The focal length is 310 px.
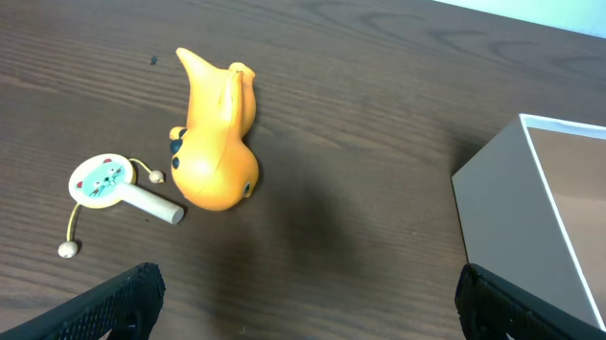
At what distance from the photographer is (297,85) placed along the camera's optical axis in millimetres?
365

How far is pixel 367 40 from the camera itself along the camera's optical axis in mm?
429

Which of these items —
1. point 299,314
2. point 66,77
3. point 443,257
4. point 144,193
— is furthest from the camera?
point 66,77

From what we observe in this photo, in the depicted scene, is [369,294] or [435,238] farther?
[435,238]

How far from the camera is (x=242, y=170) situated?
0.241 m

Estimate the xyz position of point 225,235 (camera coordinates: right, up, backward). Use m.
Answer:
(-0.065, -0.055, -0.262)

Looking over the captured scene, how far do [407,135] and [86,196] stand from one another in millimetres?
316

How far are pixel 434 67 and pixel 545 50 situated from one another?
0.706 ft

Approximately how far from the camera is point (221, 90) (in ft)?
0.835

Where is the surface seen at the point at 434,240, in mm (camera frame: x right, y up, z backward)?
(122, -66, -287)

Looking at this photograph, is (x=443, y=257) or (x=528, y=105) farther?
(x=528, y=105)

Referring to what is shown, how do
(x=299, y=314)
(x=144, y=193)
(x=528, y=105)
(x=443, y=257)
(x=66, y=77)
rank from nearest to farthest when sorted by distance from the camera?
(x=299, y=314)
(x=144, y=193)
(x=443, y=257)
(x=66, y=77)
(x=528, y=105)

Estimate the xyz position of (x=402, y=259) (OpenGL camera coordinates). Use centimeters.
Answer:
(8.8, -7.9, -27.4)

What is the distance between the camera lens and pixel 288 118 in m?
0.337

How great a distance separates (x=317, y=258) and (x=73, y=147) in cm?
24.3

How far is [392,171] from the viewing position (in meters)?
0.321

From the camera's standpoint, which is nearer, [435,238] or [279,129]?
[435,238]

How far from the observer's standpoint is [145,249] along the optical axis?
247 mm

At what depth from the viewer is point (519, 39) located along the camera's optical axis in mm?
485

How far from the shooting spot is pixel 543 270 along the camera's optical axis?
19.6cm

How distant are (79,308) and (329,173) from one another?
0.253m

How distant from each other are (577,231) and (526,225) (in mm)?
157

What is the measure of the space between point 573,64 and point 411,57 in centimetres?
27.2
